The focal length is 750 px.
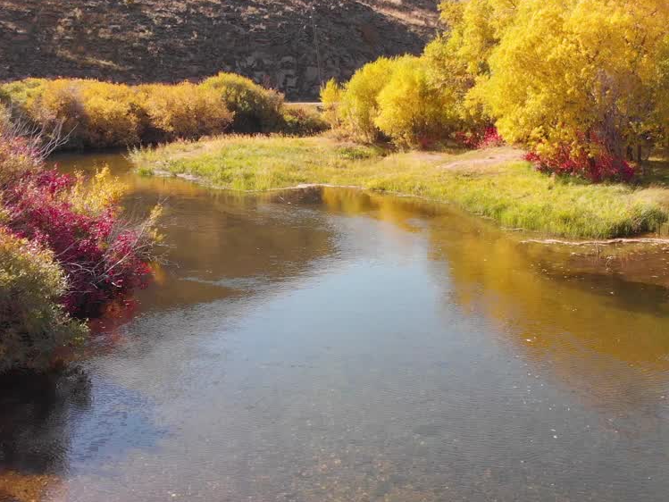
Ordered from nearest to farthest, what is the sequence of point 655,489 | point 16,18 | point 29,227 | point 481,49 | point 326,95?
1. point 655,489
2. point 29,227
3. point 481,49
4. point 326,95
5. point 16,18

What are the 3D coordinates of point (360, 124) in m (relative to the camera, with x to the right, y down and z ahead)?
(1.80, -8.63, 51.11)

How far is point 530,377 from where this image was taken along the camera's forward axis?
587 inches

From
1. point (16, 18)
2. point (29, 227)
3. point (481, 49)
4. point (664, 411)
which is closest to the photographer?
point (664, 411)

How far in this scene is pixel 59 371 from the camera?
15.3m

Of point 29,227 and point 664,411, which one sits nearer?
point 664,411

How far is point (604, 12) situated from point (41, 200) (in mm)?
23229

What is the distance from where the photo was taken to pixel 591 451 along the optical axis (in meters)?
12.0

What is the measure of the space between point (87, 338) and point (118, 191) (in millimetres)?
6959

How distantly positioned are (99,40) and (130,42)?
8.76ft

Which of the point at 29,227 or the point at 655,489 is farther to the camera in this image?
the point at 29,227

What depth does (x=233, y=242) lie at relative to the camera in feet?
86.5

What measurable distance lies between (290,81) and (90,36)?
18268mm

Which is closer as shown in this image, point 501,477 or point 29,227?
point 501,477

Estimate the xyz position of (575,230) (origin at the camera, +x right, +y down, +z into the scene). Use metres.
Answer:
(8.71, -0.76, 26.56)

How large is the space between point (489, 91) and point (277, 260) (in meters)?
17.4

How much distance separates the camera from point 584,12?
29803 millimetres

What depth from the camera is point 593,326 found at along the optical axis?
57.8 feet

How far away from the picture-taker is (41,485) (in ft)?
37.4

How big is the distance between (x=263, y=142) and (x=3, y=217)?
34.2 metres

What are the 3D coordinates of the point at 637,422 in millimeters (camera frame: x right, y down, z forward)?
(5326, 3010, 12955)

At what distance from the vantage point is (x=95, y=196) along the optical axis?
68.0ft

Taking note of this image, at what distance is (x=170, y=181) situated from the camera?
3992 cm
